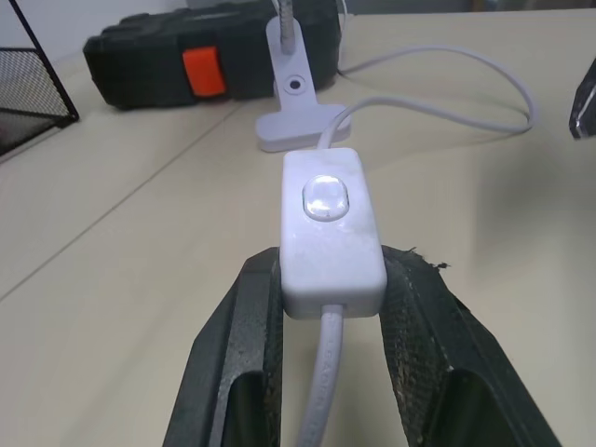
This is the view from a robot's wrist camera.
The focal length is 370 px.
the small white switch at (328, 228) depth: 9 centimeters
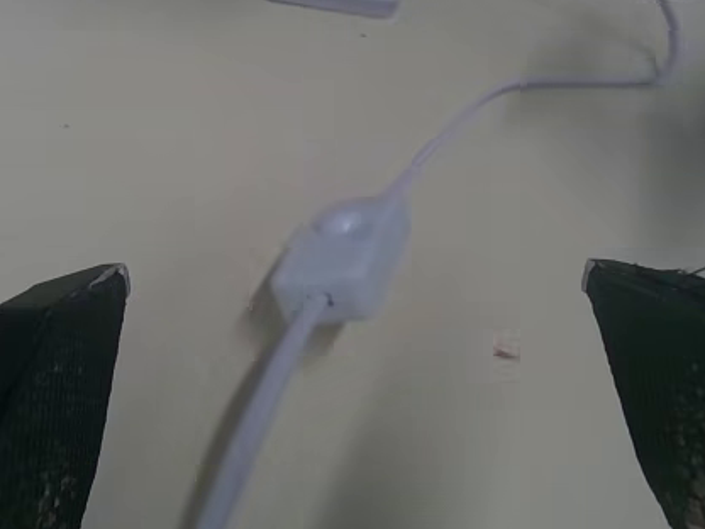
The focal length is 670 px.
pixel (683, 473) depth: 8 centimeters
